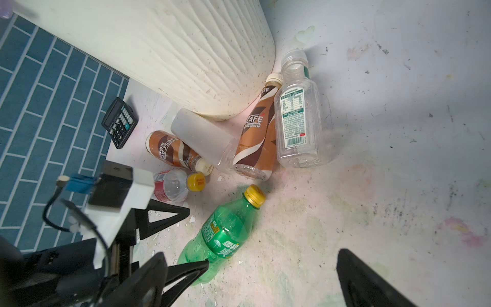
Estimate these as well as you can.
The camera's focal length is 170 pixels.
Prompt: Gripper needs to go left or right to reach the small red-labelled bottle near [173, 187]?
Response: For the small red-labelled bottle near [173, 187], it's left.

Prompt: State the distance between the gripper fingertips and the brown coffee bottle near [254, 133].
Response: approx 16.9 cm

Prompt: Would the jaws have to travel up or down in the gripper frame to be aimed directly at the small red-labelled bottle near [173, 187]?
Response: Move the gripper down.

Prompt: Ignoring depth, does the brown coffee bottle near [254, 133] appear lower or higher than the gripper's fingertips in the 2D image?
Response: In the 2D image, the brown coffee bottle near [254, 133] appears higher than the gripper's fingertips.

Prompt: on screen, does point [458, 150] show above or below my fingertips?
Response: Point [458, 150] appears above the fingertips in the 2D image.

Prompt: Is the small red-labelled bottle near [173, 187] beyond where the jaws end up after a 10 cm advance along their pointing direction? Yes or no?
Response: Yes

